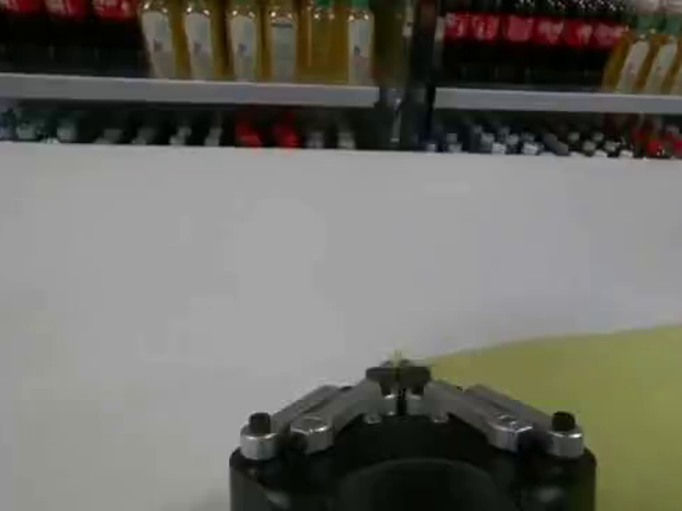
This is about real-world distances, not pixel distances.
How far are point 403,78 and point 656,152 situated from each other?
72.7 centimetres

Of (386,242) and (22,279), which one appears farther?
(386,242)

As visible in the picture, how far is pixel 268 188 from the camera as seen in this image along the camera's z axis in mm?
382

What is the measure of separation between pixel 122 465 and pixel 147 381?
0.04 meters

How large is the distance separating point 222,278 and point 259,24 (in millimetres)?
707

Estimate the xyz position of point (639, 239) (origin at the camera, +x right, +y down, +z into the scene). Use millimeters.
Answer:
(239, -13, 351)

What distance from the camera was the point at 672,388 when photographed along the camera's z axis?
0.23 m

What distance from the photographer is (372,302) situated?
27.1 centimetres

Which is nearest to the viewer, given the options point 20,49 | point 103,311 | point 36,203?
point 103,311

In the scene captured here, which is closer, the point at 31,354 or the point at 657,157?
the point at 31,354

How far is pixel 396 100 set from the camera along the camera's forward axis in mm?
853

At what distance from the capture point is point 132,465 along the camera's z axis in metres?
0.18

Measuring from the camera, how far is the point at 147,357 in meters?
0.23

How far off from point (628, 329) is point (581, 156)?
0.97m

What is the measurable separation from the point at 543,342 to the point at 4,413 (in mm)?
260

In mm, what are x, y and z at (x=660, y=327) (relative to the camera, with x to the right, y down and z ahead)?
(194, 44, 265)

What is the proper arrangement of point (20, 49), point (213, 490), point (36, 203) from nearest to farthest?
point (213, 490), point (36, 203), point (20, 49)

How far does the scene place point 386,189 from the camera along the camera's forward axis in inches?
15.46

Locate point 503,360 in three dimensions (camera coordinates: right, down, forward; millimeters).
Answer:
(86, 55, 236)

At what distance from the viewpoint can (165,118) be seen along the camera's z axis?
1080mm

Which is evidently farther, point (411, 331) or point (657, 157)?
point (657, 157)

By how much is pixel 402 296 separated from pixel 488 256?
8.3cm

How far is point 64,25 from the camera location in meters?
0.80
